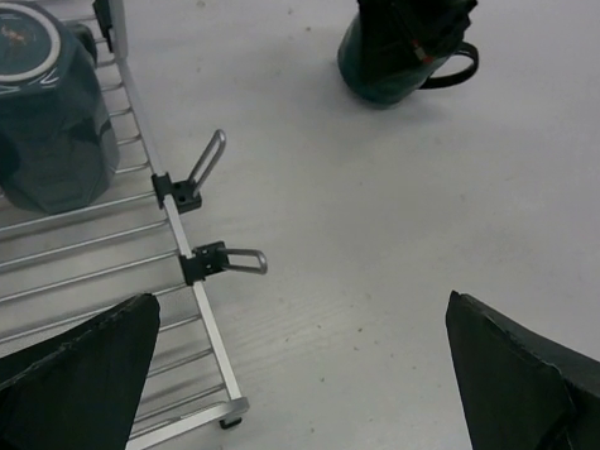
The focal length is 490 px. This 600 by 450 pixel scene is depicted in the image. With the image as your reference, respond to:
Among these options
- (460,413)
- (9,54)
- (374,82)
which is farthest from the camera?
(374,82)

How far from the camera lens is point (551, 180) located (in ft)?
1.635

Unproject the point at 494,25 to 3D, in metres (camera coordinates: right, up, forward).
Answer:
(0.232, 0.237, 0.581)

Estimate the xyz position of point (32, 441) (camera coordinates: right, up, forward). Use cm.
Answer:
(-4.7, -3.8, 8.7)

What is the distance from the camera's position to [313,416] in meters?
0.351

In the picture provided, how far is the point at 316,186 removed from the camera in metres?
0.433

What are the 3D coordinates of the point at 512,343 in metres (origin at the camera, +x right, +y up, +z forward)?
(0.043, -0.024, 0.098)

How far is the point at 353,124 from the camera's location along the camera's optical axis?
47.1cm

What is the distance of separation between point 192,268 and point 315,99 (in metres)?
0.241

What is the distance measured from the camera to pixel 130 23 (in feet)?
1.525

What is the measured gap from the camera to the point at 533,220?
47.0 cm

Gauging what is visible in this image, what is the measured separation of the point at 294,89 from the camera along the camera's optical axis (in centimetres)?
47.3

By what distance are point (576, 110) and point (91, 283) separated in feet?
1.758

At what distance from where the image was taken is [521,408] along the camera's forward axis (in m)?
0.089

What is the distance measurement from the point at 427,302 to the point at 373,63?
0.204 m

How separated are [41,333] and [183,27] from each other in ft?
0.989

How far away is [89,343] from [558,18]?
0.698 m

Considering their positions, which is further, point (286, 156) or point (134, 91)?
point (286, 156)

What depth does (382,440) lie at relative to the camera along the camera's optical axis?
13.90 inches

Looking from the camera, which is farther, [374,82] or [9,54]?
[374,82]

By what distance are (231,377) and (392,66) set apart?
0.907 feet

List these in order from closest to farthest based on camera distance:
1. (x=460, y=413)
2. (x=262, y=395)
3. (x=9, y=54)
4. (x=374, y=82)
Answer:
(x=9, y=54), (x=262, y=395), (x=460, y=413), (x=374, y=82)

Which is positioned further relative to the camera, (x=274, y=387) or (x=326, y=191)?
(x=326, y=191)
